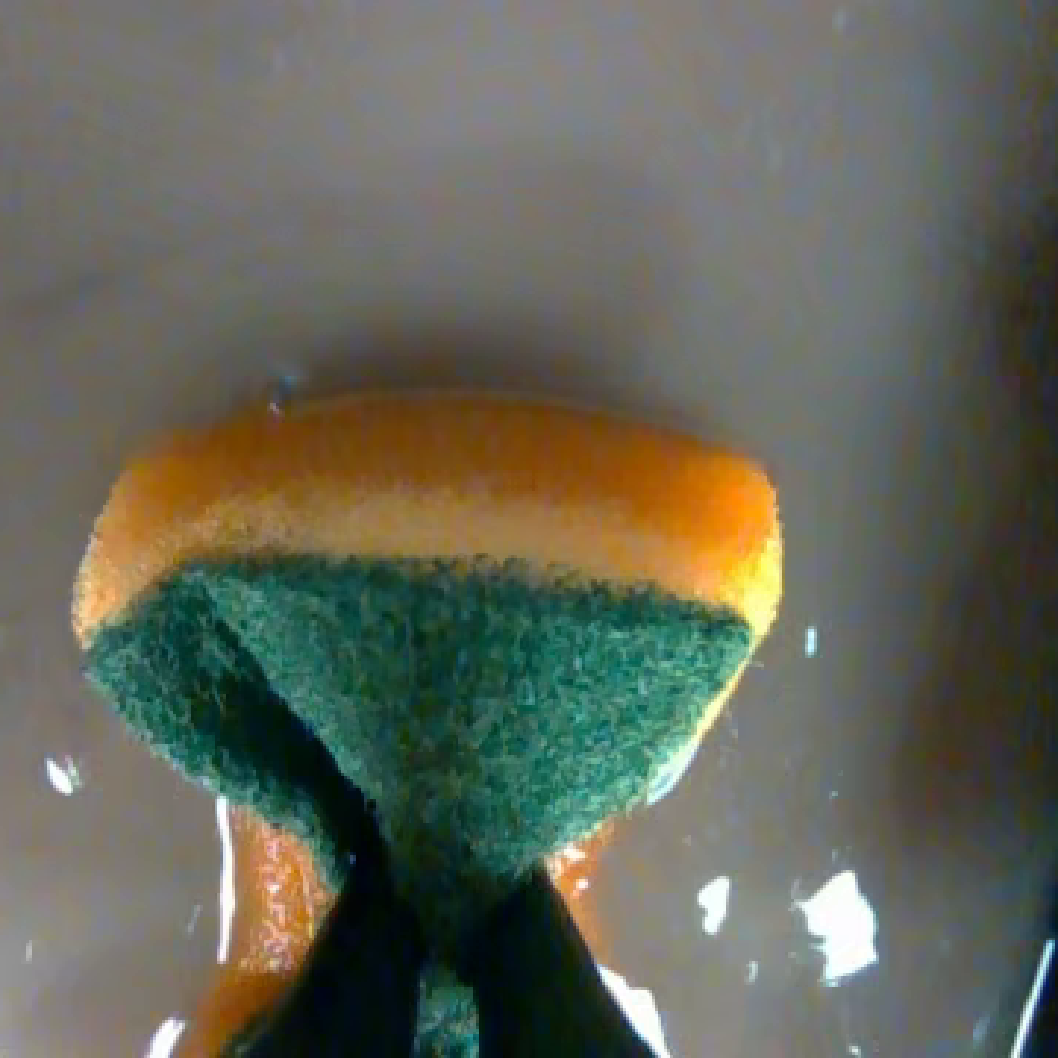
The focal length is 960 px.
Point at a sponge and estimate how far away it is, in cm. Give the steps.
Pixel: (430, 636)
Edges: (427, 395), (427, 877)
Size in the image = 877 - 395 = 482 px
Actual size ≈ 4.1 cm
Depth = focal length * actual size / size in the image = 960 * 4.1 / 482 = 8.2 cm
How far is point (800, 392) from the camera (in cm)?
8.6
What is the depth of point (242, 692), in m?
0.083
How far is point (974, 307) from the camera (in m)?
0.084
